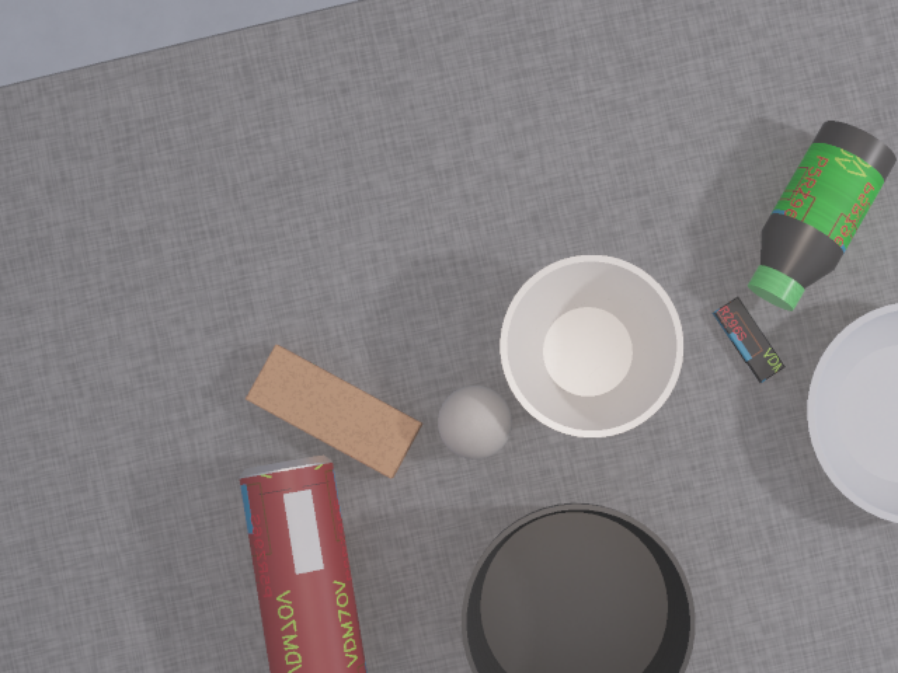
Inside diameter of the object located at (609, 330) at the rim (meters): 0.094
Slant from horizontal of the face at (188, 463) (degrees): 0
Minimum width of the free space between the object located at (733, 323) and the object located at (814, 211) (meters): 0.009
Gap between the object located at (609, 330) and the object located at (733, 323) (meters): 0.042
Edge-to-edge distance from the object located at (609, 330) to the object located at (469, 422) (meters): 0.015
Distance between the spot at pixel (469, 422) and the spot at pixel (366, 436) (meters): 0.066
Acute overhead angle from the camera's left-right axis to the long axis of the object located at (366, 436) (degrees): 29
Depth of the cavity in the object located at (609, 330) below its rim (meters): 0.050
